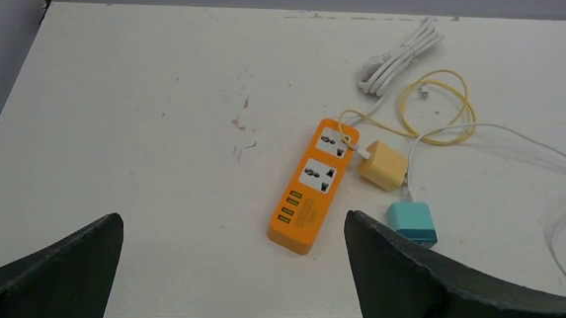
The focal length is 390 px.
Operator: If the orange power strip were shoved straight toward the teal plug at (409, 219), which way would it slide in the camera's view, left or right?
(A) right
(B) left
Robot: (A)
Operator: If the goal is to get the teal plug at (409, 219) nearer the photo's vertical midline, should I tap its right or left side?
(A) right
(B) left
Robot: (A)
Operator: If the robot turned its wrist camera as little as possible so that the yellow plug at (384, 168) ended up dead centre, would it turn left or right?
(A) left
(B) right
Robot: (B)
